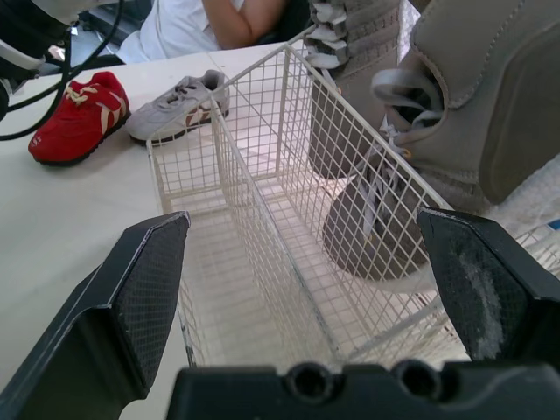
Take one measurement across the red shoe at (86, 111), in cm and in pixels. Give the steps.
Actual size ≈ 15.3 cm
Edge pixels: (35, 158), (119, 83)
Size in pixels = √((119 - 35)² + (158 - 83)²) = 113 px
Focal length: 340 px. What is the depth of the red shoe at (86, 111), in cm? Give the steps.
Depth = focal length · actual size / size in pixels = 340 · 15.3 / 113 = 46.0 cm
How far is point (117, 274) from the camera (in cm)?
6.4
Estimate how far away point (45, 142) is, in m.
0.420
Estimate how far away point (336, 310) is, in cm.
32.4
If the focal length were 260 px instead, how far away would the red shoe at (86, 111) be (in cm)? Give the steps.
Depth = focal length · actual size / size in pixels = 260 · 15.3 / 113 = 35.2 cm
